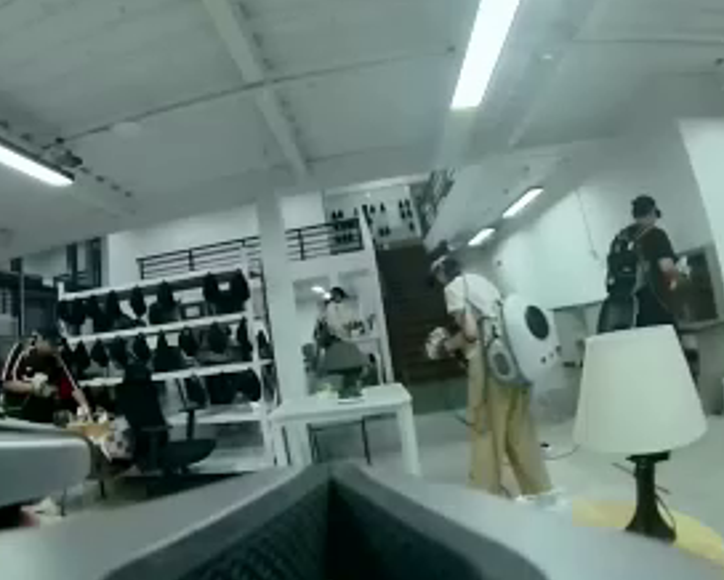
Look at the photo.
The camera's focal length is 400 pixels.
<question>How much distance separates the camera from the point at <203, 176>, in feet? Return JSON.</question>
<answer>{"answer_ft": 12.7}</answer>
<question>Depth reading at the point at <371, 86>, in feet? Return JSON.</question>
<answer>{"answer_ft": 9.3}</answer>
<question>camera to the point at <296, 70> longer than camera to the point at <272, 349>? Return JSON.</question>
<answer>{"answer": false}</answer>
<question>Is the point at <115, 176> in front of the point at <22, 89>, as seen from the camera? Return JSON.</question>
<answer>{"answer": false}</answer>
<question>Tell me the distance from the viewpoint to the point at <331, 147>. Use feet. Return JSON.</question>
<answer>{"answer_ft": 12.4}</answer>
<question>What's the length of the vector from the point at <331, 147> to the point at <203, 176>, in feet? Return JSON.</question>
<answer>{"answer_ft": 4.5}</answer>
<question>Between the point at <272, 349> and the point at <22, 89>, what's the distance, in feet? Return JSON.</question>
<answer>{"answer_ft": 9.7}</answer>
